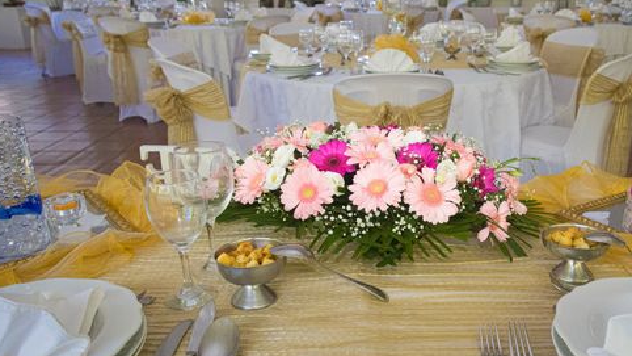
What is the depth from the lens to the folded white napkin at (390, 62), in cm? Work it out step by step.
Edge pixels: (364, 66), (416, 65)
Physical size across the line of sight ≈ 26.2 cm
Size in pixels = sqrt((416 - 364)^2 + (66 - 65)^2) = 52 px
Focal length ≈ 580 px
Distance = focal length * physical size / size in pixels = 580 * 26.2 / 52 = 292.2 cm
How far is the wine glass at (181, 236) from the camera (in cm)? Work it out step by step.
Edge pixels: (159, 170), (195, 309)
Physical size across the line of sight ≈ 22.1 cm
Size in pixels = sqrt((195 - 159)^2 + (309 - 170)^2) = 144 px
Distance = focal length * physical size / size in pixels = 580 * 22.1 / 144 = 89.0 cm
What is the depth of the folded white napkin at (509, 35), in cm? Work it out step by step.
Edge pixels: (496, 38), (524, 38)
Physical size across the line of sight ≈ 18.8 cm
Size in pixels = 524 - 496 = 28 px
Distance = focal length * physical size / size in pixels = 580 * 18.8 / 28 = 389.4 cm
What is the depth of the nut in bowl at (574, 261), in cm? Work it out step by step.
Edge pixels: (569, 223), (569, 291)
Physical size across the line of sight ≈ 11.7 cm
Size in pixels = 291 - 223 = 68 px
Distance = focal length * physical size / size in pixels = 580 * 11.7 / 68 = 99.8 cm
